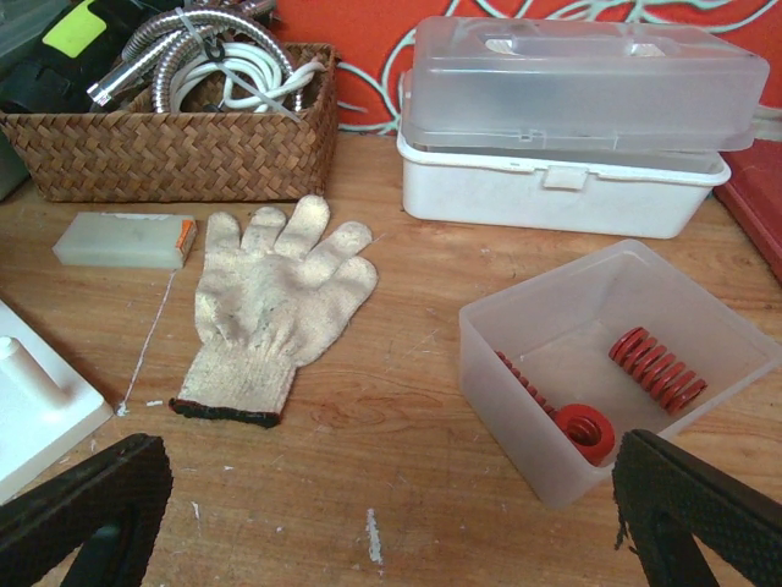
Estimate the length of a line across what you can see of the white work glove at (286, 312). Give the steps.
Real size ≈ 10.9 cm
Opposite edges: (195, 294), (345, 325)
Size in pixels = √((345 - 195)² + (325 - 294)²) = 153 px
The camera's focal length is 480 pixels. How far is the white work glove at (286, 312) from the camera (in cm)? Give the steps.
Depth = focal length · real size / size in pixels = 480 · 10.9 / 153 = 34.2 cm
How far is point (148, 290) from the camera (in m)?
0.36
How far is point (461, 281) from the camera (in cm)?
38.0
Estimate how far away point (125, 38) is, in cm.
41.9
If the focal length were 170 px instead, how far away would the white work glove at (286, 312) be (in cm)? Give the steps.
Depth = focal length · real size / size in pixels = 170 · 10.9 / 153 = 12.1 cm
